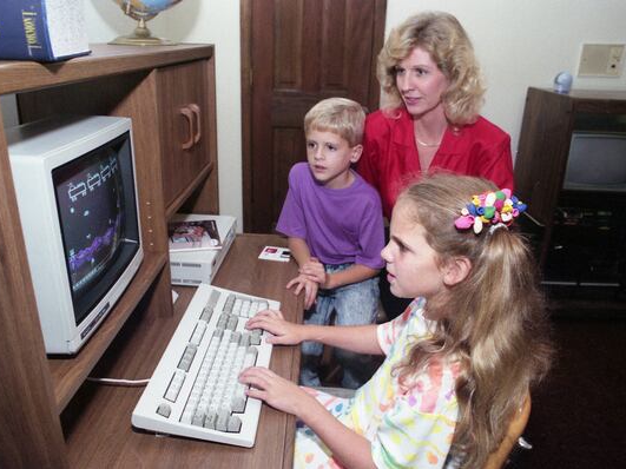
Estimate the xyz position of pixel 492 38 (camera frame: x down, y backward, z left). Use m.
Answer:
(-0.97, -2.54, -0.89)

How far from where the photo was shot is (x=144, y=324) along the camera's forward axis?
1219 mm

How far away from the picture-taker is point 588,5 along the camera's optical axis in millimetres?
2512

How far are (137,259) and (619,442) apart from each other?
1900 millimetres

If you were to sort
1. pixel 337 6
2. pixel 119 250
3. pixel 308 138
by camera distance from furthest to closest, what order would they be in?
1. pixel 337 6
2. pixel 308 138
3. pixel 119 250

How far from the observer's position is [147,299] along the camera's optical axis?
1.23 m

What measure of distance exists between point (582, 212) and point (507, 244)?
196 cm

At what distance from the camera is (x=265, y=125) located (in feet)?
8.68

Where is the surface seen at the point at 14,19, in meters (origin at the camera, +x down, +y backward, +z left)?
(-0.25, -0.58, 0.35)

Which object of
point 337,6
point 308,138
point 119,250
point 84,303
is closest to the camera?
point 84,303

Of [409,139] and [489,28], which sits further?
[489,28]

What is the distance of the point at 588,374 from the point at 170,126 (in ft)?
6.99

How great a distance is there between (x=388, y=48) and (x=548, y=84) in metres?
1.44

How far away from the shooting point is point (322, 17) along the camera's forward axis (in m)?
2.47

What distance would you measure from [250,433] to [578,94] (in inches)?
90.6

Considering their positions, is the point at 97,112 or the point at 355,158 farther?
the point at 355,158

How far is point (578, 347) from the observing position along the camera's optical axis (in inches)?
99.5

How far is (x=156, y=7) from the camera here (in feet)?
4.83

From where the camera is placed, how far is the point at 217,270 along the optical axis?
1507 mm

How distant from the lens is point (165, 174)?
1186mm

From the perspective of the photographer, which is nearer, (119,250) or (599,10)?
(119,250)

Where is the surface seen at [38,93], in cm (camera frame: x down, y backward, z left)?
(-30, -107, 59)

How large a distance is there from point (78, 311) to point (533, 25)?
2541 mm
